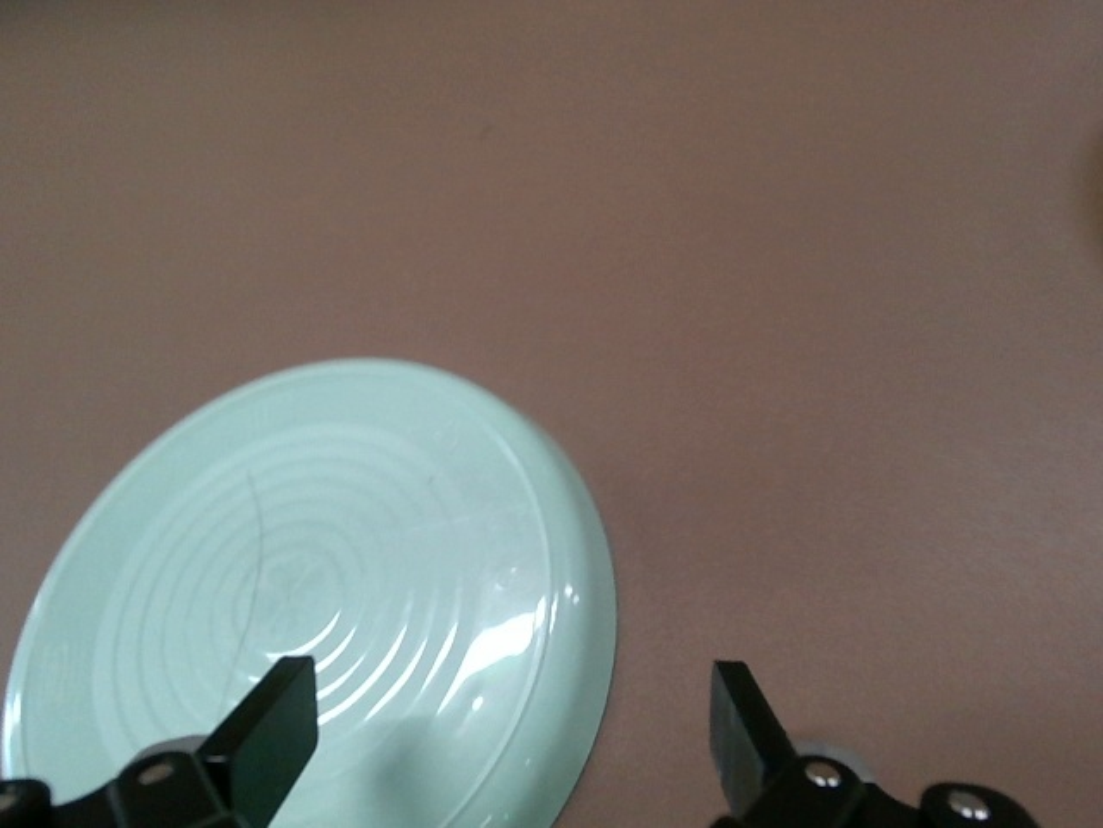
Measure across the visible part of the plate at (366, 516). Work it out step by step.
Physical size ≈ 17.3 cm
Opposite edges: (40, 594), (614, 594)
Apparent size = 614 - 40 = 574 px
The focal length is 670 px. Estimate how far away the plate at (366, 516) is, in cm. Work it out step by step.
Distance = focal length · physical size / apparent size = 670 · 17.3 / 574 = 20.2 cm
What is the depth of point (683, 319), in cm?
23.7
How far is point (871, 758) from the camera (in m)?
0.163
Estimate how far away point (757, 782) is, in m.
0.114
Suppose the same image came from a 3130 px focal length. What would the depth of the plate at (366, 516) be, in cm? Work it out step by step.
Distance = focal length · physical size / apparent size = 3130 · 17.3 / 574 = 94.3 cm
